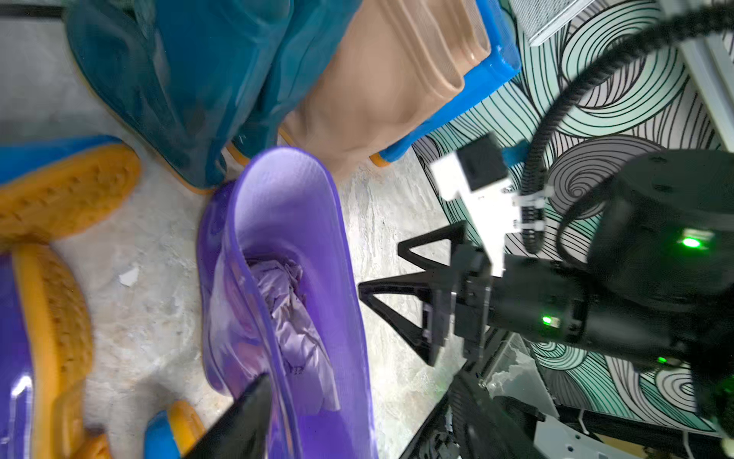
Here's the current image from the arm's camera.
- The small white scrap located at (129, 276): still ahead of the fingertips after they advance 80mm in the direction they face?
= yes
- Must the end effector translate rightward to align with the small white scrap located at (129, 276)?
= no
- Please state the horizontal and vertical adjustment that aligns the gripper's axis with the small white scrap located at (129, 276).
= 258mm left, 79mm down
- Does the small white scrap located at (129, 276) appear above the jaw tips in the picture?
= yes
